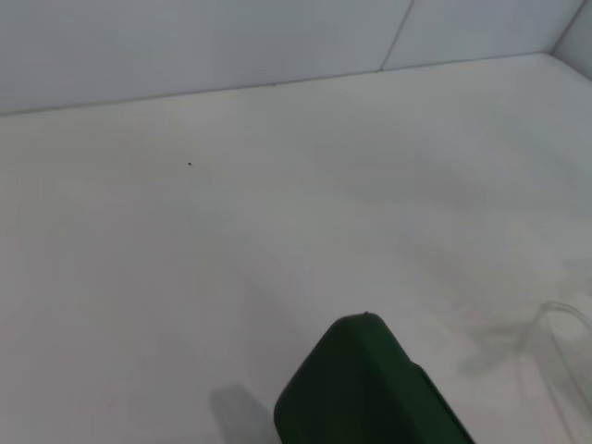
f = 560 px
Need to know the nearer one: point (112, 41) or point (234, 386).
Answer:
Point (234, 386).
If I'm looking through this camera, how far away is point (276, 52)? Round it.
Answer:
44 centimetres.
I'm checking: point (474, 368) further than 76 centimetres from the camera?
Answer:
No.
